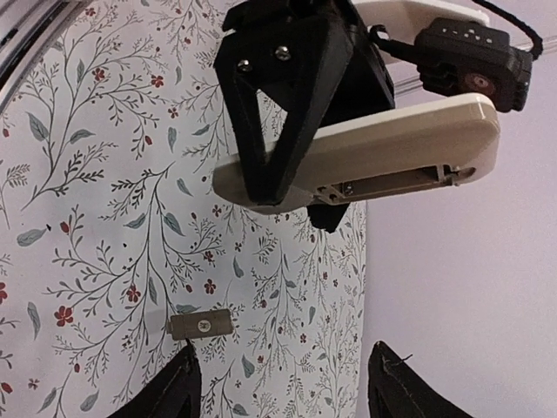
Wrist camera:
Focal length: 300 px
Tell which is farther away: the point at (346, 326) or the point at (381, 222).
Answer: The point at (381, 222), by depth.
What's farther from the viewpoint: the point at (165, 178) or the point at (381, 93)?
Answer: It's the point at (165, 178).
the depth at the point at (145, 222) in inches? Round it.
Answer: Roughly 11 inches from the viewpoint.
